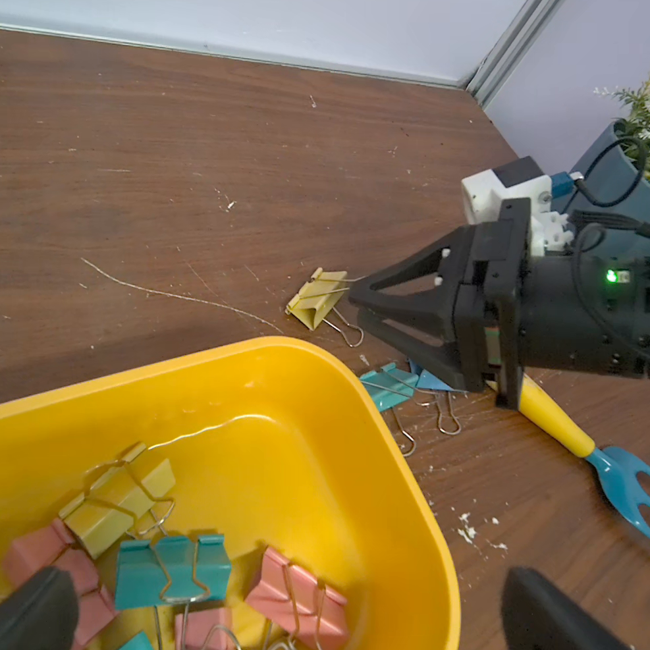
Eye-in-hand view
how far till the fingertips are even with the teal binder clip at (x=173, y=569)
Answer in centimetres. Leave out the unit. 7.2
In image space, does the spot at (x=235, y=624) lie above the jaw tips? no
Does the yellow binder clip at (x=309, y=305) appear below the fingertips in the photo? no
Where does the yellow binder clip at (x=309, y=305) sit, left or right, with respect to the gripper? right
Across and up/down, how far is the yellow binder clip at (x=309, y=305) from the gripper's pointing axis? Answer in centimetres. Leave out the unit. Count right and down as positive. [2.1, 5.2]
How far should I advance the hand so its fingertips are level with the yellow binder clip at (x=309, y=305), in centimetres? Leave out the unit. 23.7
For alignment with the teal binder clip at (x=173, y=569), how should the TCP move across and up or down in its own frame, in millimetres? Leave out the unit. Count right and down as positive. [-50, 100]
